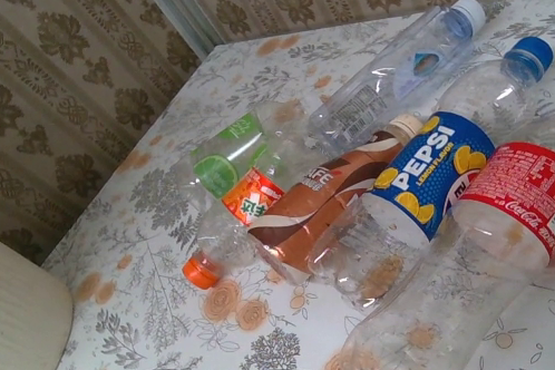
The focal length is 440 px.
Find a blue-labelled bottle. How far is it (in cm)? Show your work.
Position in the image: (428, 51)
Opposite edges: (329, 143), (480, 4)
Span in the image = sqrt((480 - 329)**2 + (143 - 4)**2) = 205 px
Real span ~ 18.2 cm
Distance = focal length * real span / span in the image = 440 * 18.2 / 205 = 39.1 cm
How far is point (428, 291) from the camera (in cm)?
23.8
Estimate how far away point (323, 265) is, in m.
0.29
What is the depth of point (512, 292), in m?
0.24
